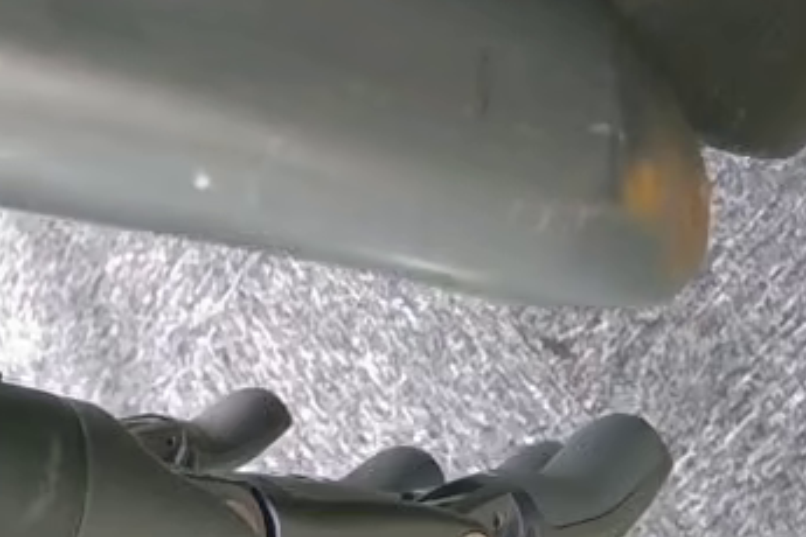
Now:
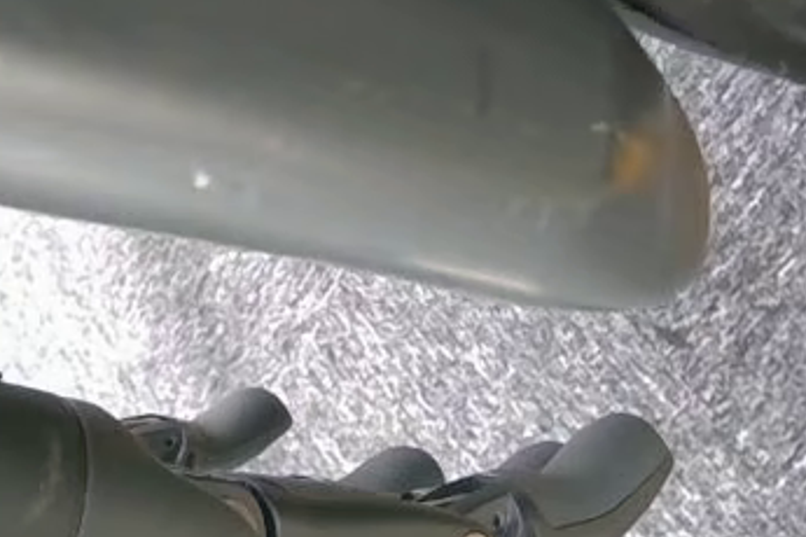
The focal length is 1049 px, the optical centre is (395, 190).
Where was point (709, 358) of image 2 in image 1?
[591, 368]
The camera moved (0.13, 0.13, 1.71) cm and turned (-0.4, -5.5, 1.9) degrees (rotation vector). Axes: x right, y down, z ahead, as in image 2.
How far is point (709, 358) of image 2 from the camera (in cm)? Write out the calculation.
Match in image 1: (591, 368)
Lens distortion: small
Without the rotation = (591, 368) rotated by (0.4, 5.5, -1.9) degrees = (703, 356)
Parallax in x = 703 - 709 = -6 px, too small to triangulate
Depth ≈ 56.5 cm
